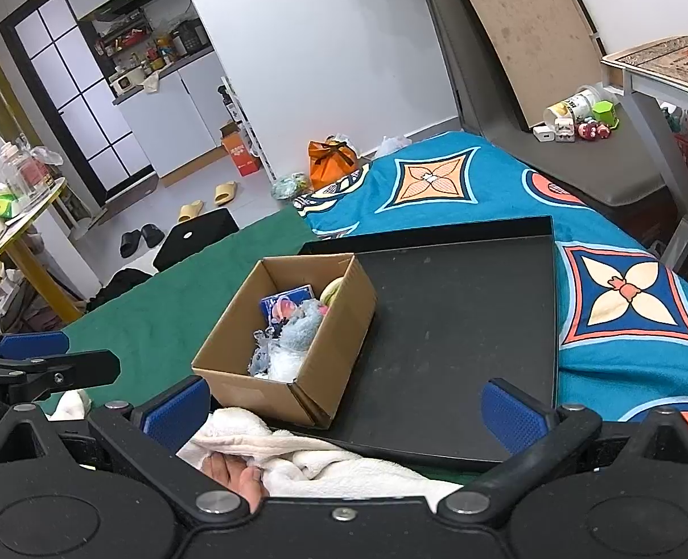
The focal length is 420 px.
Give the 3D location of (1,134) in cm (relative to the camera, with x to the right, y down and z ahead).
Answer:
(-252.9, -106.4, 224.0)

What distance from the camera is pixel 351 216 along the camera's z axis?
776mm

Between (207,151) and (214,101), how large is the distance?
1.182 ft

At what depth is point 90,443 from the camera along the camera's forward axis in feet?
0.245

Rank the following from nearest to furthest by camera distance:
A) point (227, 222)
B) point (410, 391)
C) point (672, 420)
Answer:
point (672, 420), point (410, 391), point (227, 222)

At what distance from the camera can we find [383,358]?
50.6cm

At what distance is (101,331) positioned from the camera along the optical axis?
2.669 feet

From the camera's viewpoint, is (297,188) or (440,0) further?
(297,188)

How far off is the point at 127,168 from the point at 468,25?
10.001ft

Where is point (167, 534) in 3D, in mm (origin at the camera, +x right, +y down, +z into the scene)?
(-24, 35, 46)

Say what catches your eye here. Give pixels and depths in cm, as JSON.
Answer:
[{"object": "white towel", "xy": [308, 460], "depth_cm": 39.5}, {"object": "shallow black tray", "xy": [456, 333], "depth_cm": 49.1}, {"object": "open cardboard box", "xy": [325, 385], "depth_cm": 43.4}, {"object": "grey-blue fluffy toy", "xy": [301, 326], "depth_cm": 47.3}]

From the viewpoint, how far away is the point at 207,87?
247.1cm

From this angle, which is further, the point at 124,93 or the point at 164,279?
the point at 124,93

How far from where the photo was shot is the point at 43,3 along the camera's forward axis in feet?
6.807

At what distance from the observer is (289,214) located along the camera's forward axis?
87.7 centimetres

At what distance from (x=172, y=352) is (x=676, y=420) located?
2.350 feet

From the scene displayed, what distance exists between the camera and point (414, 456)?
14.87 inches

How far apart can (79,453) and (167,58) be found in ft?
10.341
